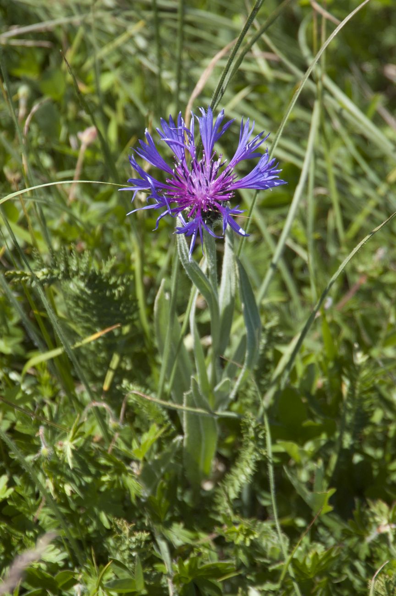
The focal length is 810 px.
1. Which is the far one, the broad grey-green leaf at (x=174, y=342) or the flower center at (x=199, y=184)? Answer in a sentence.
Comparing the broad grey-green leaf at (x=174, y=342) with the flower center at (x=199, y=184), the object at greater depth is the broad grey-green leaf.
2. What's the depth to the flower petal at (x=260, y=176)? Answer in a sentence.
Measured from the camera, the flower petal at (x=260, y=176) is 25.9 centimetres away.
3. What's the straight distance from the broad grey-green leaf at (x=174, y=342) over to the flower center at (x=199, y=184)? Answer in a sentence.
In the real scene, the broad grey-green leaf at (x=174, y=342) and the flower center at (x=199, y=184) are separated by 7.3 centimetres, point to point.
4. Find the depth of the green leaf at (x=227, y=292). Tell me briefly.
The depth of the green leaf at (x=227, y=292) is 29.5 centimetres.
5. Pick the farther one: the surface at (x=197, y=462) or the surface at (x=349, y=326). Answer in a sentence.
In terms of distance to the camera, between the surface at (x=197, y=462) and the surface at (x=349, y=326) the larger belongs to the surface at (x=349, y=326).
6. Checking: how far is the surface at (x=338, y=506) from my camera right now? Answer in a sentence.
The camera sees the surface at (x=338, y=506) at a depth of 34.2 centimetres.
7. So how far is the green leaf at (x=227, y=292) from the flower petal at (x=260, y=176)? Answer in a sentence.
From the green leaf at (x=227, y=292) to the flower petal at (x=260, y=176) it is 5.2 centimetres.
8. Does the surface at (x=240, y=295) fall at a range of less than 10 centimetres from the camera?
No.
